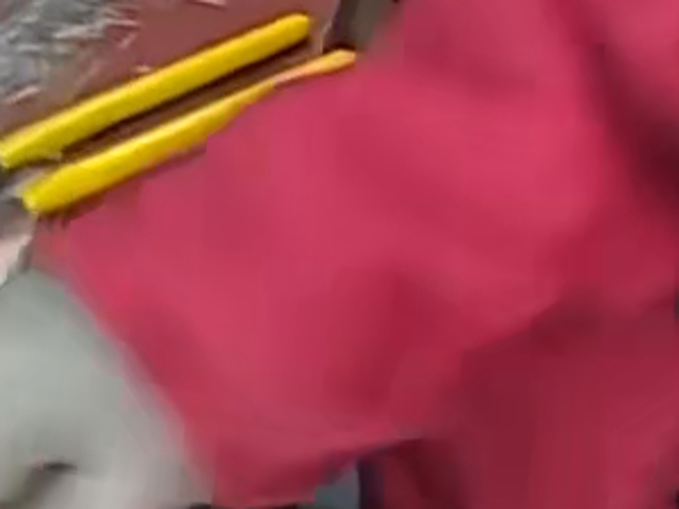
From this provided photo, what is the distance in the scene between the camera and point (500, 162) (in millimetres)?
328

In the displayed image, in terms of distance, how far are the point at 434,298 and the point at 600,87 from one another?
0.065 m

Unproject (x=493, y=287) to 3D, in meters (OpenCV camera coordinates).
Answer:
(0.038, 0.008, 0.343)

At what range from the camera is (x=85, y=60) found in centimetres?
56.5

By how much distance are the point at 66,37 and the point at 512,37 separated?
0.281m

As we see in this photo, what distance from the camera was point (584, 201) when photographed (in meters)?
0.343

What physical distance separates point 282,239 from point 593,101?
0.082 meters

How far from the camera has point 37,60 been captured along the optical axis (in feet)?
1.853

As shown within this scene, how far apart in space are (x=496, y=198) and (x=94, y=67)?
0.907 ft

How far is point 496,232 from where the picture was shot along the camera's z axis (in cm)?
33.6

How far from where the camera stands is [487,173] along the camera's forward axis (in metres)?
0.328

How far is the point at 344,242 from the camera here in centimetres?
32.7

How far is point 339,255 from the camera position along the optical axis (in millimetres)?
328

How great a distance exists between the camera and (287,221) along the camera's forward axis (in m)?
0.325

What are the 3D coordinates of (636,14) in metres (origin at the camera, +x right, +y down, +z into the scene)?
(0.073, -0.059, 0.351)

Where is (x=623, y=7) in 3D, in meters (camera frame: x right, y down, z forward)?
(0.069, -0.061, 0.349)
